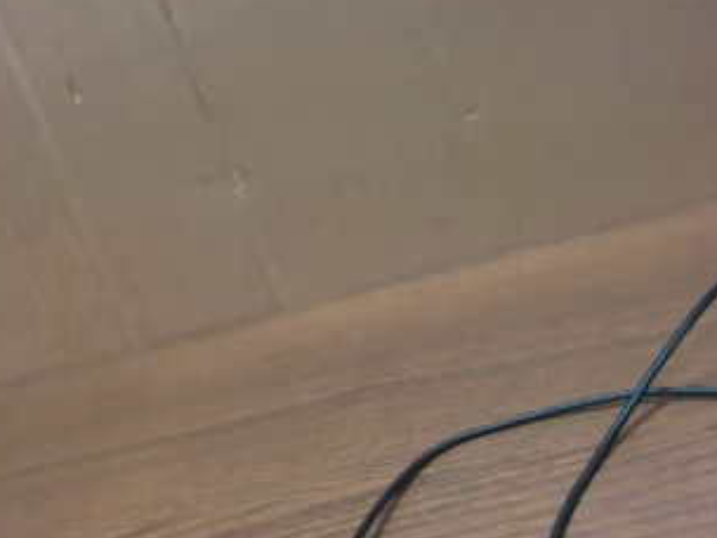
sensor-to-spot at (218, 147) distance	61.6 cm
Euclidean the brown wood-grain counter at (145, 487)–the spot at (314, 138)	29.4 cm
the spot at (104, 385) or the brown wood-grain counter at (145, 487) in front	the brown wood-grain counter at (145, 487)
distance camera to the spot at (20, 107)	61.6 cm
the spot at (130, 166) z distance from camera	62.7 cm
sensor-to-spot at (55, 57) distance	59.8 cm
